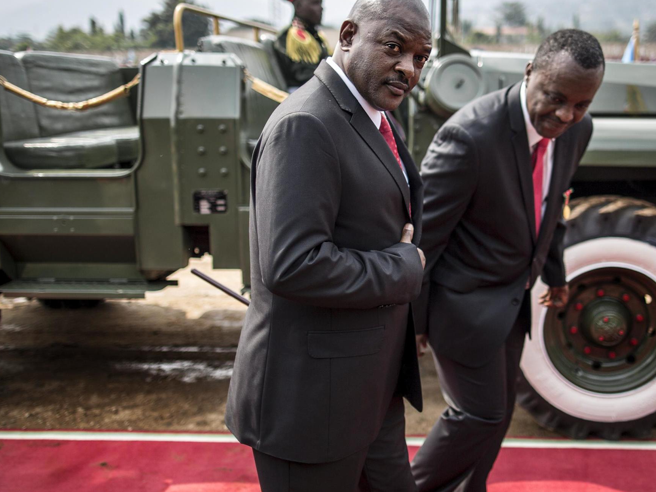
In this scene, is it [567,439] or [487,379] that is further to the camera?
[567,439]

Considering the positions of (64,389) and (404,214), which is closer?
(404,214)

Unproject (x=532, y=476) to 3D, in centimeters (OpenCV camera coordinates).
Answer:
(88, 99, 309)

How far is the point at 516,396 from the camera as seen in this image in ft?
11.2

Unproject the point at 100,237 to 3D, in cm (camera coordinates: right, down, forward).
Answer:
(-121, -4, 392)

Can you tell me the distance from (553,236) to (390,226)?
1.24m

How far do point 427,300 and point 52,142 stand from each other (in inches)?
109

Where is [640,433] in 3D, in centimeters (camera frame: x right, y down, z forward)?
(149, 89, 341)

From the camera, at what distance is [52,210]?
3.84m

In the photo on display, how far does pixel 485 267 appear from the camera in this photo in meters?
2.34

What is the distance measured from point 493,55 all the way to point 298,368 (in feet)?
11.5

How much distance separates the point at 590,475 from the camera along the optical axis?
3.10 metres

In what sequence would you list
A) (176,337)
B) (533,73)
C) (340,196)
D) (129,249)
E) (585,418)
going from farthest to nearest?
(176,337) > (129,249) > (585,418) > (533,73) > (340,196)

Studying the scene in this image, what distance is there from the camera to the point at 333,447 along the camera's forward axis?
5.31 feet

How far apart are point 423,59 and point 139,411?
290 cm

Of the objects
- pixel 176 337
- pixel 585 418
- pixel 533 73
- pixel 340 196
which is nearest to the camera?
pixel 340 196

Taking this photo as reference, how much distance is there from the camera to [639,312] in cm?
348

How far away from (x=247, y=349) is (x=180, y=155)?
89.1 inches

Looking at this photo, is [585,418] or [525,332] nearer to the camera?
[525,332]

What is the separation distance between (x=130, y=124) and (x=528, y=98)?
4.02 metres

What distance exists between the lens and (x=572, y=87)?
2176mm

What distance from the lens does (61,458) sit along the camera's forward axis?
333cm

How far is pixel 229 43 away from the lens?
437cm
